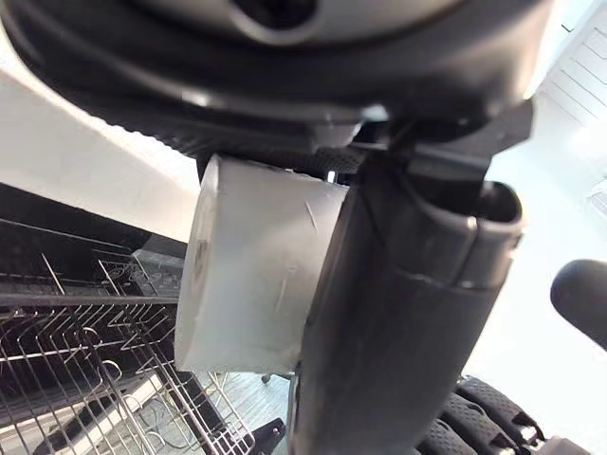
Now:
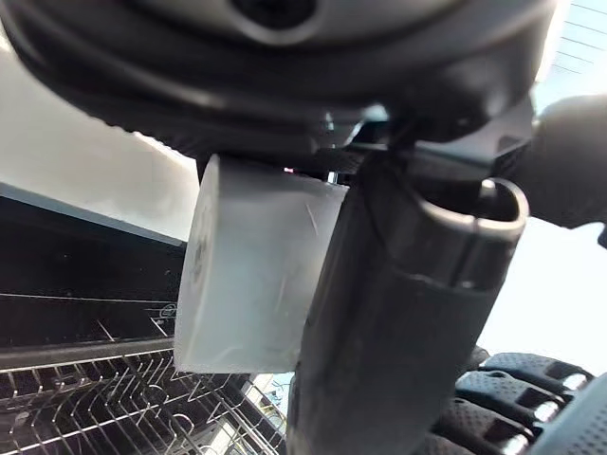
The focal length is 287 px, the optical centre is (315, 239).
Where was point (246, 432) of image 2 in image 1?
[172, 388]
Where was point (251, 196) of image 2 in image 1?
moved
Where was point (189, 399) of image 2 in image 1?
[122, 347]
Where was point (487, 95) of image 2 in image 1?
on the gripper
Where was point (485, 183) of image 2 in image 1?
on the gripper
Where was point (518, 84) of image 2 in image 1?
on the gripper
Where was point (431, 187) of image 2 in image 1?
on the gripper
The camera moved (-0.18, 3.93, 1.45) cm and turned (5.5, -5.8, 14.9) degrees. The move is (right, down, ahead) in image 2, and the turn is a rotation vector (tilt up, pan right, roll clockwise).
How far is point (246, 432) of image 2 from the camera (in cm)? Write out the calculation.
Same point in image 1: (172, 388)
Lens distortion: small
With the camera's turn undone = (172, 388) rotated by (-5.5, 5.8, -14.9) degrees = (246, 448)
Parallax in y = 448 - 432 = 16 px
Pixels from centre = 448 - 239 = 209 px
Depth = (focal length × move down - pixels from centre × move ahead) / parallax = (287 × 3.93 - 209 × 1.45) / 16 = (1127.91 - 303.05) / 16 = 824.86 / 16 = 51.6 cm
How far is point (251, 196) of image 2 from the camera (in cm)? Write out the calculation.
Same point in image 1: it moved, so can't triangulate
Depth by eye ≈ 7.9 cm
